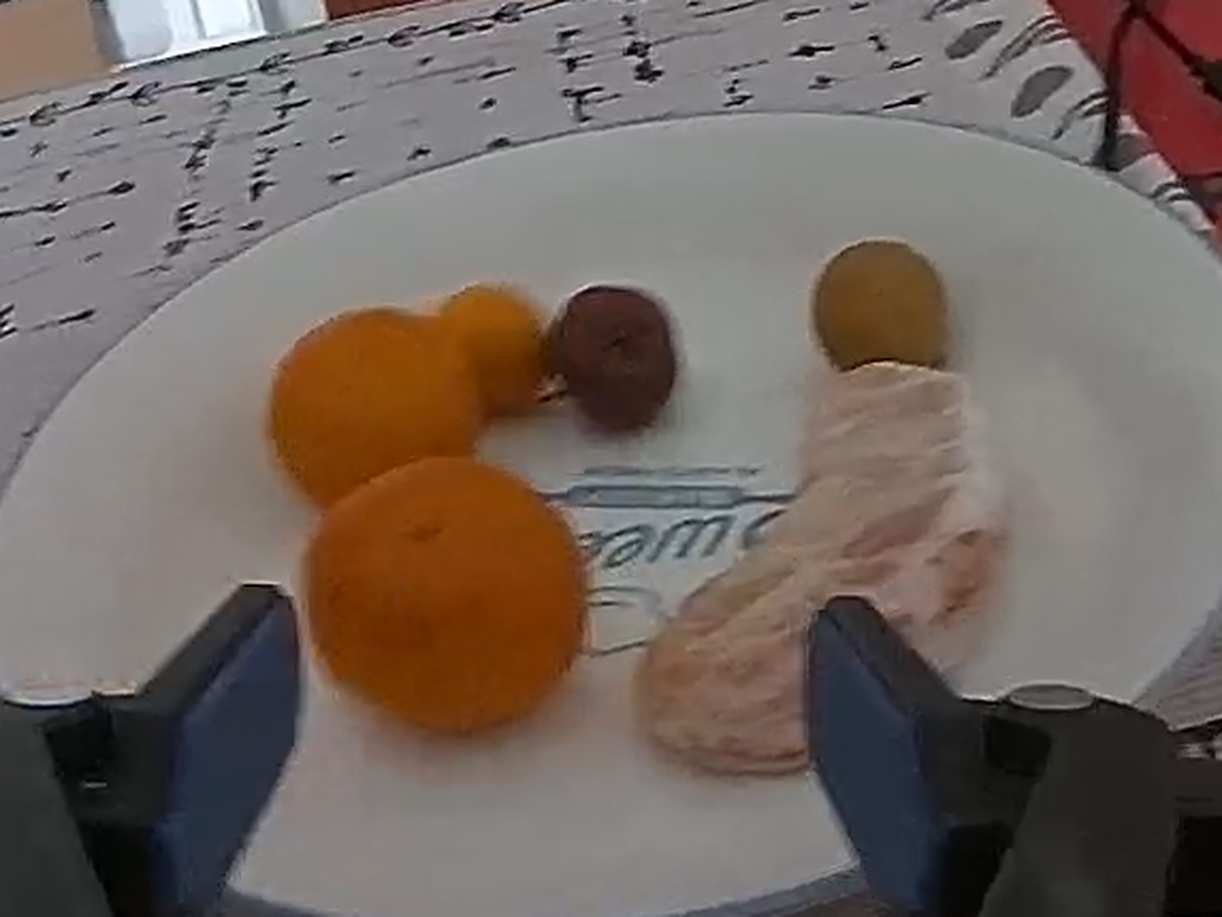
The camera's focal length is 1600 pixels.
From the camera's view, which side of the dark red round fruit at (611, 342) should I push, right or left, to slide it away from the brownish-yellow fruit at (883, 303)? Return JSON.
Answer: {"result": "right"}
Suppose the brownish-yellow fruit at (883, 303) got nudged directly toward the dark red round fruit at (611, 342). Would it move to the left or right in the image? Return JSON.
Answer: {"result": "left"}
